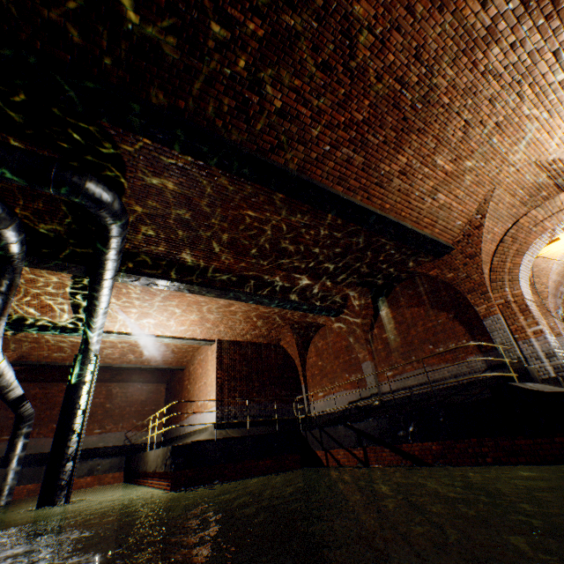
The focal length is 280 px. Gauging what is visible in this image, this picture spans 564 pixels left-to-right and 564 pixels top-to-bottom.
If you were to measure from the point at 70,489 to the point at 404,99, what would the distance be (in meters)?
13.5

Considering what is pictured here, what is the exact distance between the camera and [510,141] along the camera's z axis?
6082 millimetres

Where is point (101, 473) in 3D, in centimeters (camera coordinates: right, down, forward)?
(-958, 1019, 1499)

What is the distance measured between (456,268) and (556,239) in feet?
12.6

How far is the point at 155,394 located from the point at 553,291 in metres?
23.2

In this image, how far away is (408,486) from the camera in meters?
7.47

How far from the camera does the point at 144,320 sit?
1158cm

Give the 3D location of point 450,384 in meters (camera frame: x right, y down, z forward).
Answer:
(5.47, 3.33, 9.14)

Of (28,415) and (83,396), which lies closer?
(83,396)

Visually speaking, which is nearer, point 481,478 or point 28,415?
point 481,478

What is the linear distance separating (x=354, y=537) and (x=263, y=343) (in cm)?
857

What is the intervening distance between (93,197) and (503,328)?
420 inches

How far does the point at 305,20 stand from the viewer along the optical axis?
13.0ft

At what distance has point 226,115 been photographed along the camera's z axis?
15.4ft

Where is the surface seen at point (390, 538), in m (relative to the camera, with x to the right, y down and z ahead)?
(2.93, 6.92, 7.60)

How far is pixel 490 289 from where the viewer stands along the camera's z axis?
28.2 ft

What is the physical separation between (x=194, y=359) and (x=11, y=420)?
1058 centimetres

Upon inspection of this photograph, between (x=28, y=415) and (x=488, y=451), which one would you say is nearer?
(x=488, y=451)

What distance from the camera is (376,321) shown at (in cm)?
1206

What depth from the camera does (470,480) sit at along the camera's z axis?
6.35 metres

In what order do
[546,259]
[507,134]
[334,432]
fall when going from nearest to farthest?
[507,134], [334,432], [546,259]

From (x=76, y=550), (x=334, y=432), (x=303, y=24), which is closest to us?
(x=303, y=24)

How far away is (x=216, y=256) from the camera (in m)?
8.39
